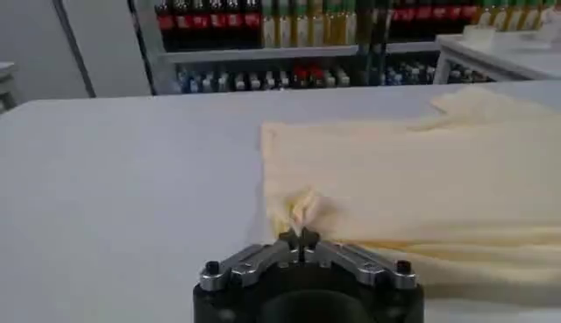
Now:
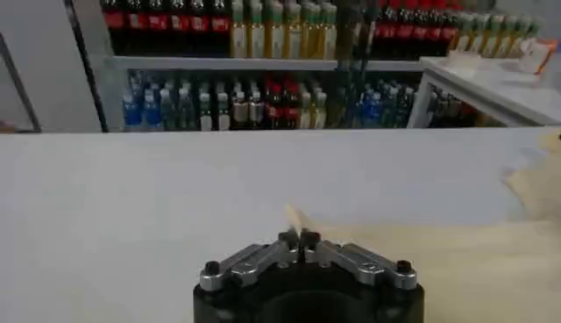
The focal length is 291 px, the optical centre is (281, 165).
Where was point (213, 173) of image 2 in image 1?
[246, 114]
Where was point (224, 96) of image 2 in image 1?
[257, 83]
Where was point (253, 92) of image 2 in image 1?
[282, 79]
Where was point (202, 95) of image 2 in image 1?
[238, 83]
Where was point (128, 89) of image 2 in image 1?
[176, 81]
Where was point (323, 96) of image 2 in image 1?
[347, 79]
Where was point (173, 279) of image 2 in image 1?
[221, 161]
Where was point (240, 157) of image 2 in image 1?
[266, 106]
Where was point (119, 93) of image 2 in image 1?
[170, 85]
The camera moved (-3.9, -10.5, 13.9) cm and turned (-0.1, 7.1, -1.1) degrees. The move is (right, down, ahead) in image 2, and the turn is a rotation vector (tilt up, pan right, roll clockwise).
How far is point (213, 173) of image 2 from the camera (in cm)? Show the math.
Same point in image 1: (246, 114)
Lens distortion: small
With the camera's turn undone = (246, 114) rotated by (0.1, -7.1, 1.1) degrees = (210, 111)
Parallax in y = 111 − 173 = -62 px
Pixels from centre = 111 − 165 = -54 px
Depth = (focal length × move down − pixels from centre × move ahead) ÷ parallax = (291 × (-10.5) − (-54) × 13.9) ÷ (-62) = (-3055.5 − (-750.6)) ÷ (-62) = -2304.9 ÷ (-62) = 37.2 cm
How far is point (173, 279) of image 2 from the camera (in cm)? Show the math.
Same point in image 1: (221, 161)
Lens distortion: small
With the camera's turn undone = (221, 161) rotated by (0.1, -7.1, 1.1) degrees = (182, 159)
Parallax in y = 159 − 279 = -120 px
Pixels from centre = 159 − 165 = -6 px
Depth = (focal length × move down − pixels from centre × move ahead) ÷ parallax = (291 × (-10.5) − (-6) × 13.9) ÷ (-120) = (-3055.5 − (-83.4)) ÷ (-120) = -2972.1 ÷ (-120) = 24.8 cm
